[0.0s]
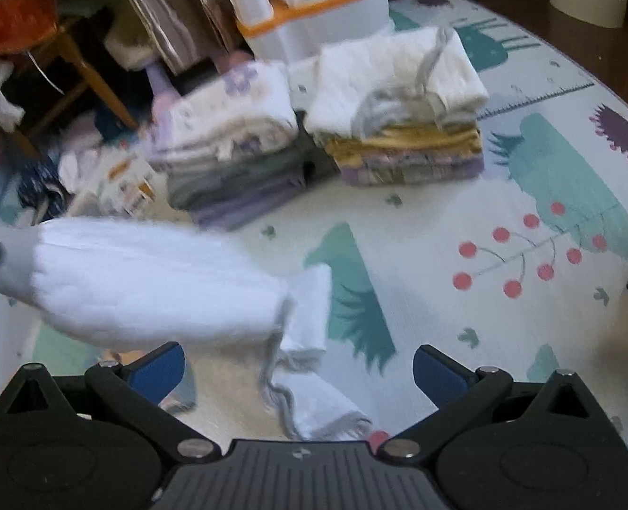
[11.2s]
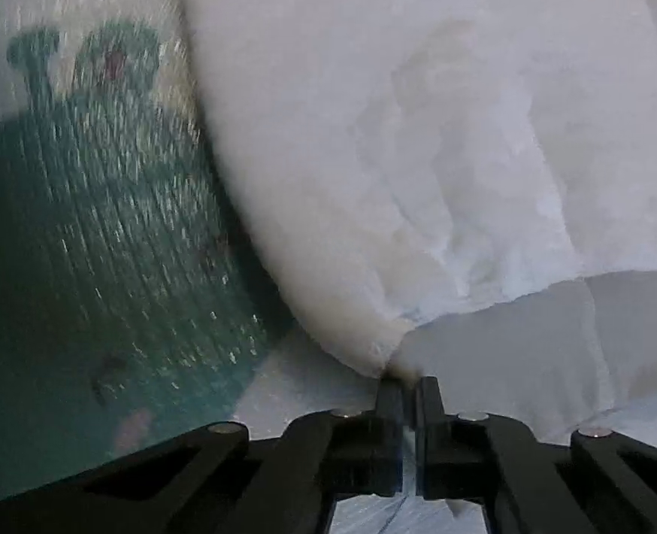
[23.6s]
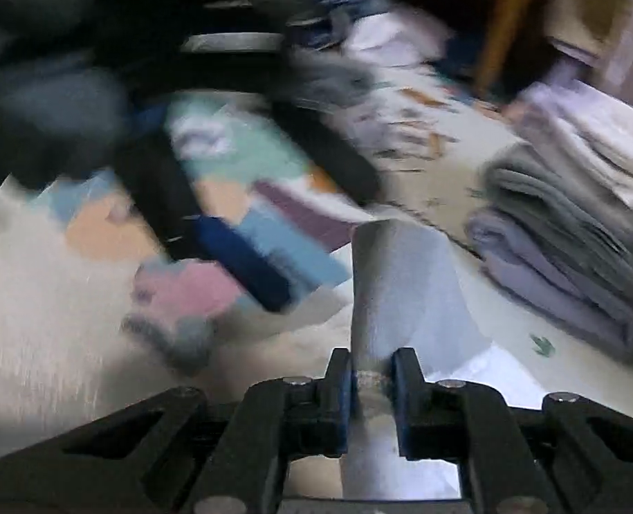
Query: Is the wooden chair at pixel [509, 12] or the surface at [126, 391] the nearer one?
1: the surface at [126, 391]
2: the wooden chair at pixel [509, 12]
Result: 1
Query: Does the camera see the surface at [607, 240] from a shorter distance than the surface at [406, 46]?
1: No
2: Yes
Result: 2
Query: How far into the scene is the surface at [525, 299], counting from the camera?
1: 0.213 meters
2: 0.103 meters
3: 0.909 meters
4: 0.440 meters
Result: 4
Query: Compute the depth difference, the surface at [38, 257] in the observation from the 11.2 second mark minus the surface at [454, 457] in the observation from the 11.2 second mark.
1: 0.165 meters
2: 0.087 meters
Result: 2
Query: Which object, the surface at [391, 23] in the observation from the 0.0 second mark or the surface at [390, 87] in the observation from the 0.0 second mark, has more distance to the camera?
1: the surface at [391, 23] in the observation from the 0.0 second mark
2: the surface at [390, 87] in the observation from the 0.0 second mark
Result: 1
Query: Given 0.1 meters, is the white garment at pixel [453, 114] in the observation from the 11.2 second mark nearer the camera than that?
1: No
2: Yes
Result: 1
